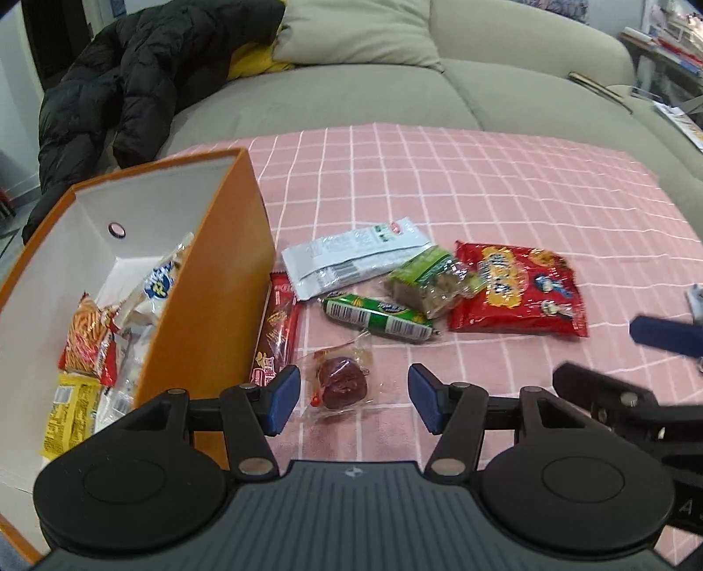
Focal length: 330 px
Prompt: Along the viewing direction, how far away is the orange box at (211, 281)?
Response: 17.2 cm

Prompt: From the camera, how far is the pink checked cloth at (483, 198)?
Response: 34.7 cm

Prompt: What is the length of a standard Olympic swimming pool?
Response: 50 metres

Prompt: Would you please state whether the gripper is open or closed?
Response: The gripper is open.

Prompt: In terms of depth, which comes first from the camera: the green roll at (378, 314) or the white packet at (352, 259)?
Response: the green roll

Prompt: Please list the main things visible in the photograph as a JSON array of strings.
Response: ["sofa", "cushion", "black jacket", "pink checked cloth", "orange and white box", "red packet", "green tube-shaped packet", "white packet", "clear and green packet", "narrow red wrapper", "dark red item in a clear wrapper", "black gripper with blue tips"]

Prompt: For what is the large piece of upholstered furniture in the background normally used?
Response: Sitting or lounging

